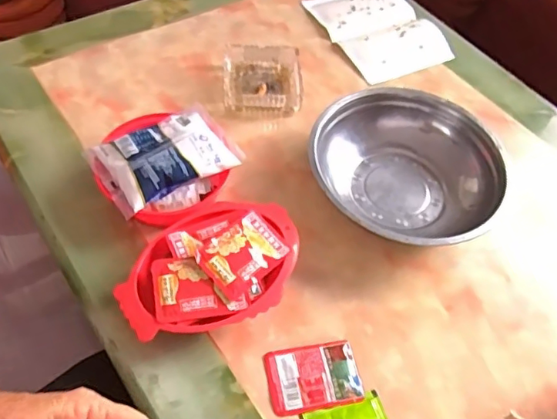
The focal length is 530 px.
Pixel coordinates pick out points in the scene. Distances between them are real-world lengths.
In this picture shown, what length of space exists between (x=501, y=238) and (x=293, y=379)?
1.129 feet

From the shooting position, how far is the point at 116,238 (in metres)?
0.67

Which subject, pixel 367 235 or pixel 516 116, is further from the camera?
pixel 516 116

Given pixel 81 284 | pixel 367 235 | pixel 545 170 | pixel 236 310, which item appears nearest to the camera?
pixel 236 310

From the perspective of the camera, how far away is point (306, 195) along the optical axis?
0.75 meters

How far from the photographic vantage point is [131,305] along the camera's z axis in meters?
0.57

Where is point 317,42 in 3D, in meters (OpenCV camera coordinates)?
(0.069, -0.295, 0.944)

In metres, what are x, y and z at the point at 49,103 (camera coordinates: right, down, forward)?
(-0.343, -0.158, 0.795)

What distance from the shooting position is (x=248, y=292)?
58.8cm

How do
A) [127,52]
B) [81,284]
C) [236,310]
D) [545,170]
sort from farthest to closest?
1. [127,52]
2. [545,170]
3. [81,284]
4. [236,310]

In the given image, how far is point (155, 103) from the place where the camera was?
0.83 meters

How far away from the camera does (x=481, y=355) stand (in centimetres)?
61.8

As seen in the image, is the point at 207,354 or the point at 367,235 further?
the point at 367,235

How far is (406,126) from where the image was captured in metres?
0.77

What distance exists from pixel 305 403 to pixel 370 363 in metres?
0.09

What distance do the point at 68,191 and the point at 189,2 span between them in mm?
470

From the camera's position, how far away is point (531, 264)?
701mm

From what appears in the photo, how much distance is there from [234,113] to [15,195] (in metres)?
0.81

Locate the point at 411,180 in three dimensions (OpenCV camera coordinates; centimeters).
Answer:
(19.1, -4.1, 77.2)

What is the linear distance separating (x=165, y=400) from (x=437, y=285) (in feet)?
1.16

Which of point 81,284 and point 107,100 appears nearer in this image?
point 81,284

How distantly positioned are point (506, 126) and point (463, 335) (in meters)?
0.39

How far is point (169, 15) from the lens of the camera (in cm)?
95.6
